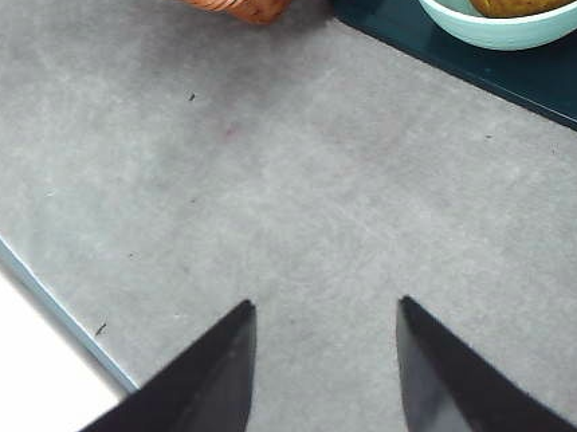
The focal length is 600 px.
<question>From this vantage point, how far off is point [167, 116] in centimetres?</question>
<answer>41.0 cm from the camera.</answer>
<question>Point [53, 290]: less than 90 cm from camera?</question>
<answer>Yes.</answer>
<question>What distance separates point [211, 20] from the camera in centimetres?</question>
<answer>Point [211, 20] sits about 42.9 cm away.</answer>
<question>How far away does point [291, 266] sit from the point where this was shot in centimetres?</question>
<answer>It's roughly 33.9 cm from the lens.</answer>
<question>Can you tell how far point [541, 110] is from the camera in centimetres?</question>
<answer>It's 31.9 cm away.</answer>
